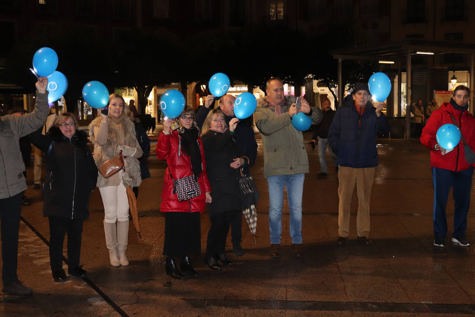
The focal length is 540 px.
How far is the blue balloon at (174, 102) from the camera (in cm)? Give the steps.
Opposite edges: (172, 89), (172, 119)
Physical size ≈ 29.4 cm
Size in the image = 119 − 89 = 30 px
Distance from the camera = focal length × physical size ÷ size in the image = 540 × 29.4 ÷ 30 = 529.2 cm
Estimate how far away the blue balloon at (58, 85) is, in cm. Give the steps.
Opposite edges: (55, 70), (55, 101)
Physical size ≈ 34.2 cm
Size in the image = 101 − 70 = 31 px
Distance from the camera = focal length × physical size ÷ size in the image = 540 × 34.2 ÷ 31 = 595.7 cm
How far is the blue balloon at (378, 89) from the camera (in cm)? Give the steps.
Opposite edges: (379, 72), (379, 102)
Physical size ≈ 35.4 cm
Size in the image = 102 − 72 = 30 px
Distance from the camera = focal length × physical size ÷ size in the image = 540 × 35.4 ÷ 30 = 637.2 cm
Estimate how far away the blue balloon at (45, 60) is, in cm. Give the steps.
Opposite edges: (45, 47), (45, 76)
Physical size ≈ 28.9 cm
Size in the image = 76 − 47 = 29 px
Distance from the camera = focal length × physical size ÷ size in the image = 540 × 28.9 ÷ 29 = 538.1 cm
